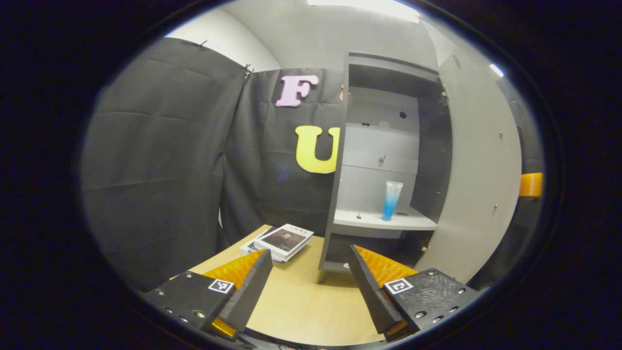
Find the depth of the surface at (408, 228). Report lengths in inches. Approx. 16.6 in.
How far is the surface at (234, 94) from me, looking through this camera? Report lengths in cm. Approx. 102.4 cm.
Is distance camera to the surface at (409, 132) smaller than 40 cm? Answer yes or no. No.
